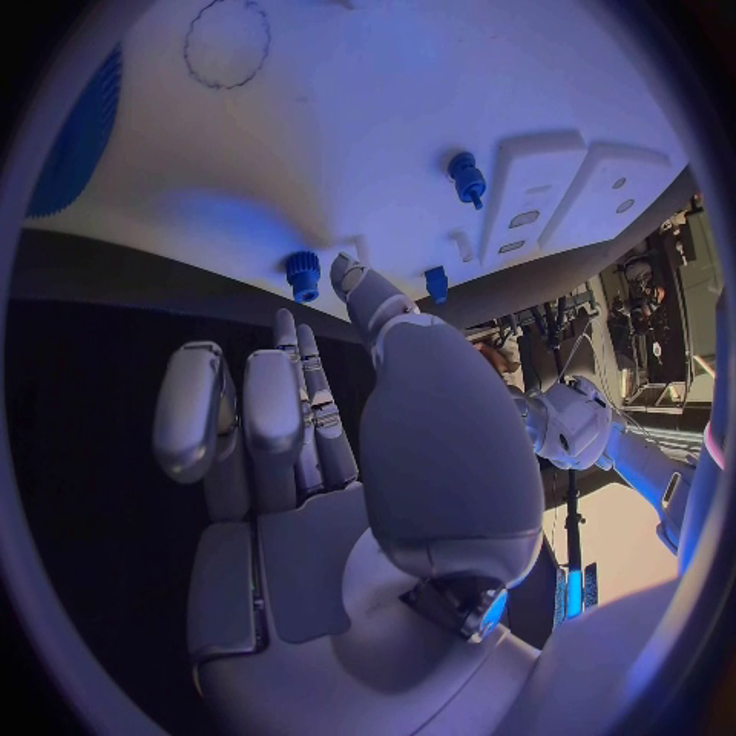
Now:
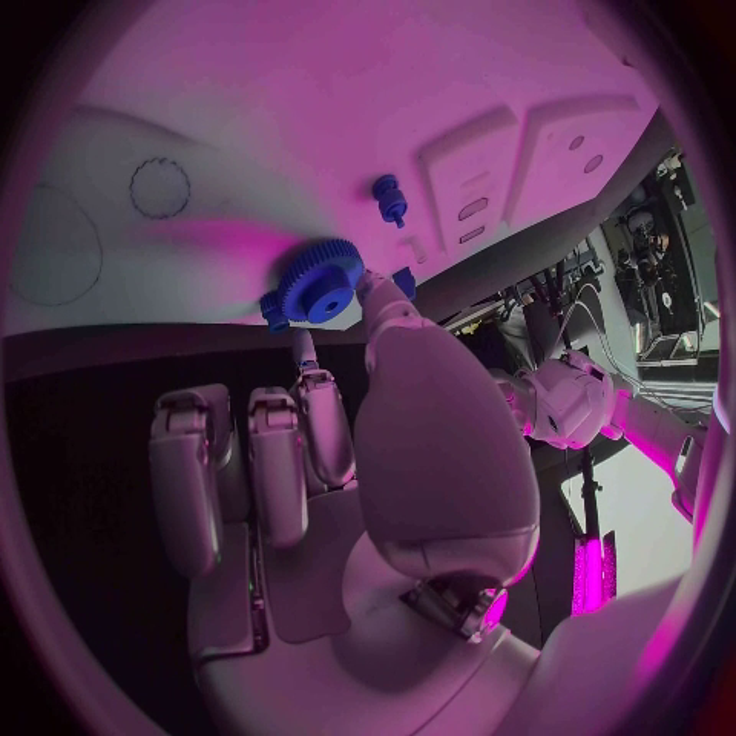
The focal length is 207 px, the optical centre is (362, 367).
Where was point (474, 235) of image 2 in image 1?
[513, 248]
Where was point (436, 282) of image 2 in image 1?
[458, 291]
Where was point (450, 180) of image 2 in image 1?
[520, 182]
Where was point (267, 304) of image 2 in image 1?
[297, 265]
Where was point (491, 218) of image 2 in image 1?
[533, 234]
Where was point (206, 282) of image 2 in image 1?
[234, 212]
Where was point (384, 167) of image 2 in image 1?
[467, 146]
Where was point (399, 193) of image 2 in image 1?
[480, 174]
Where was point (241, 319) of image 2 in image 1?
[260, 280]
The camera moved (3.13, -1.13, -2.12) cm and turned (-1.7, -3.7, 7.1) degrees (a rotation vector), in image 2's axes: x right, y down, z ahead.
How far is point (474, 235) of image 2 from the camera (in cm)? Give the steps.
In image 1: (513, 248)
Lens distortion: too large to triangulate
Depth by eye: about 15.5 cm
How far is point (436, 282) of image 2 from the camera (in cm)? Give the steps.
In image 1: (458, 291)
Lens distortion: too large to triangulate
Depth by eye: about 26.9 cm
